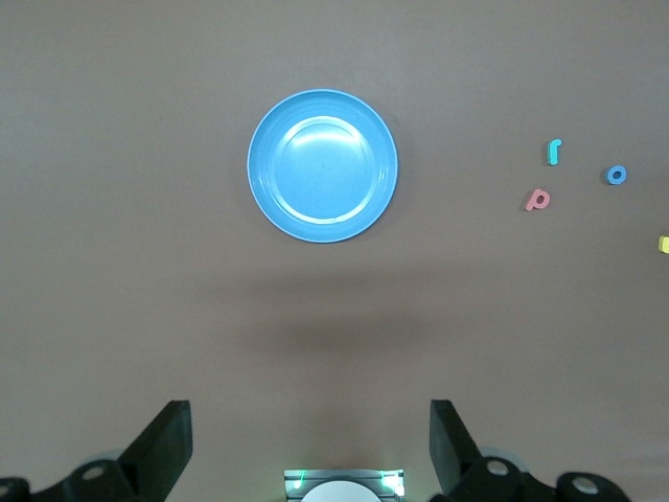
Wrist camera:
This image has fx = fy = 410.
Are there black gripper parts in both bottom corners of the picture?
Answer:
Yes, on both sides
Guess how far the blue plate at pixel (321, 165) is from the lens. Use cm. Round it.
Answer:
About 55 cm
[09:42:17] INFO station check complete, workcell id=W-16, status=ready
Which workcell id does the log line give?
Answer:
W-16
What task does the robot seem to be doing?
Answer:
Probably picking up small letter-shaped pieces
Roughly how much farther back than the point at (375, 131) is the point at (41, 434) in cm? Round it.
Answer:
About 13 cm
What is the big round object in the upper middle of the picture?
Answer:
A blue plate
